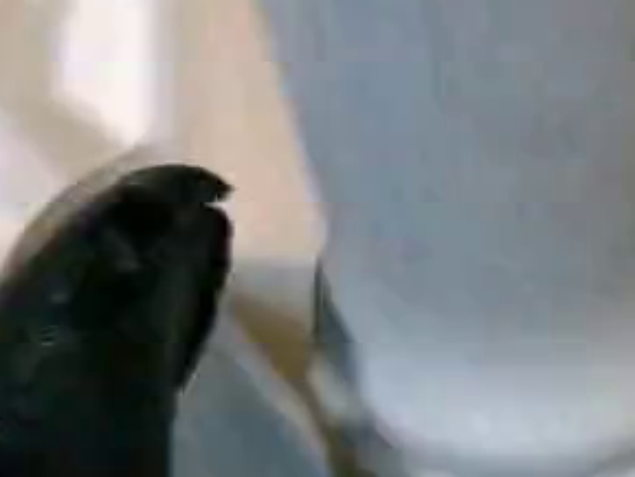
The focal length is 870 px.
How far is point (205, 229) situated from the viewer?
0.08 m

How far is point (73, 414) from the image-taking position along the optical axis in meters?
0.07

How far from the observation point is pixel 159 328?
0.07m

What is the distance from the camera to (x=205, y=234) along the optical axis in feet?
0.27
